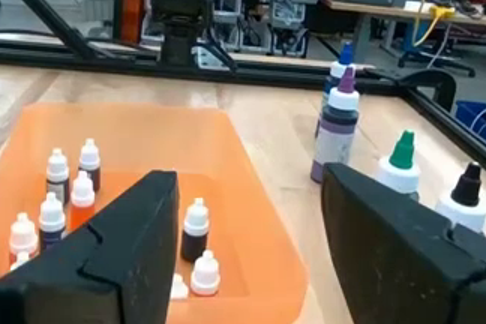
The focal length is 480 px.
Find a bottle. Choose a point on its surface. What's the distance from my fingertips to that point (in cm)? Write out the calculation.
Where the fingertips would meet: pixel (253, 180), depth: about 10.9 cm
Bottle: pixel (398, 173), depth: about 32.1 cm
Forward = object depth - fingertip depth = 32.1 - 10.9 = 21.2 cm
Right of the fingertips: about 11.8 cm
Down from the fingertips: about 3.2 cm
Straight-line distance = sqrt(forward^2 + right^2 + down^2) = sqrt(21.2^2 + 11.8^2 + 3.2^2) = 24.5 cm
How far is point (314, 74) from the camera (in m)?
0.795
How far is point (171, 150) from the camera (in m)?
0.467
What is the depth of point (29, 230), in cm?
31.8
